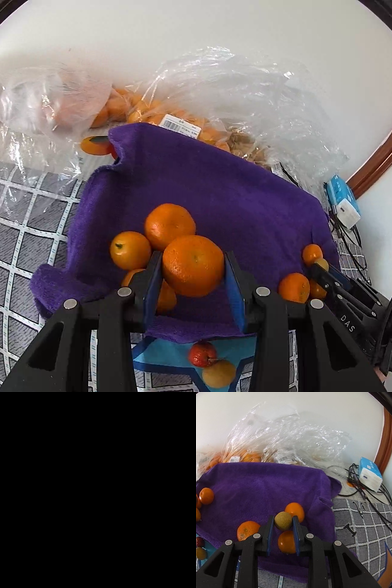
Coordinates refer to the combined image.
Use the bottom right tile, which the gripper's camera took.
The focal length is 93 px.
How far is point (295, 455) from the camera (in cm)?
22.9
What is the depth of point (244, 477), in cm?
23.5
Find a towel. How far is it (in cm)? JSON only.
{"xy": [266, 482], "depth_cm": 21.8}
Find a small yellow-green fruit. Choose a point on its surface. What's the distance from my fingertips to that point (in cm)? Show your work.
Where the fingertips would meet: pixel (284, 520), depth ≈ 12.9 cm
Small yellow-green fruit: pixel (283, 522), depth ≈ 10.7 cm
Forward = object depth − fingertip depth = 10.7 − 12.9 = -2.2 cm
Right of the fingertips ≈ -0.1 cm
Down from the fingertips ≈ -0.3 cm
Distance = √(forward² + right² + down²) = √((-2.2)² + (-0.1)² + (-0.3)²) = 2.2 cm
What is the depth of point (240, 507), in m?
0.174
